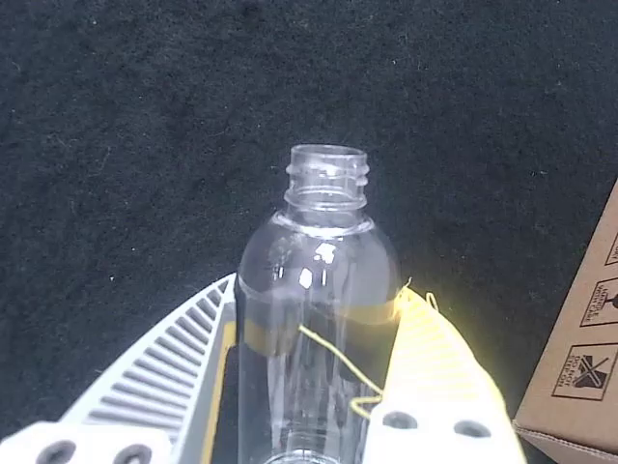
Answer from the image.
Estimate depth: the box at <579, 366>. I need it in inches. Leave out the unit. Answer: 6.3
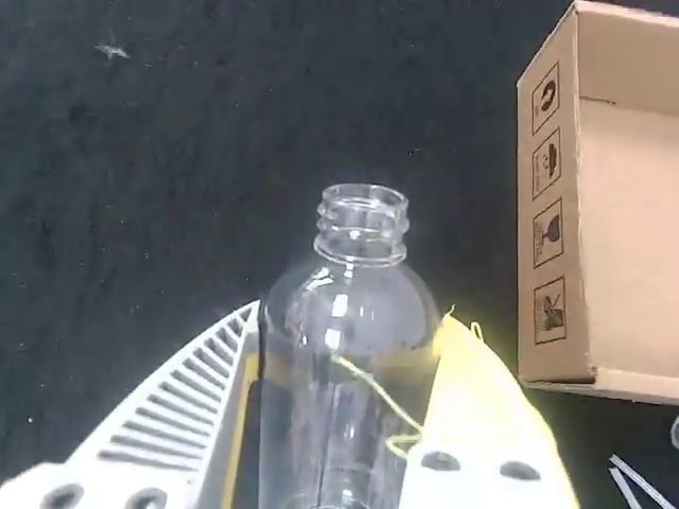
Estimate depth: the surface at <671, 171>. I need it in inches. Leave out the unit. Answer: 9.2
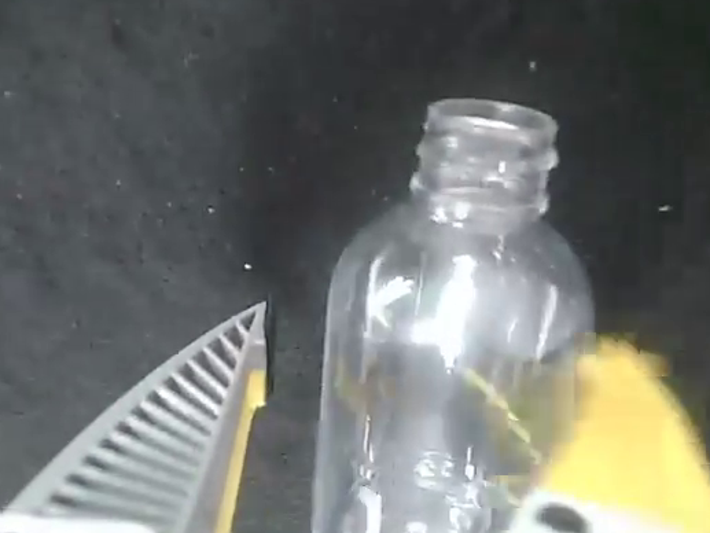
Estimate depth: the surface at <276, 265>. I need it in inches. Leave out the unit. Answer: 5.0
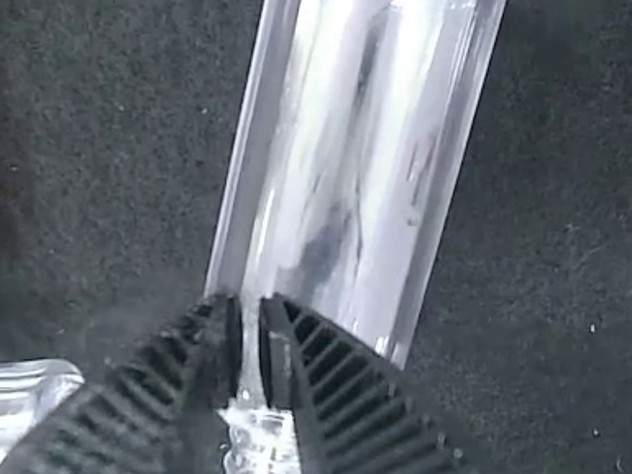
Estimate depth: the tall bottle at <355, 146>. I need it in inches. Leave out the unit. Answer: 5.5
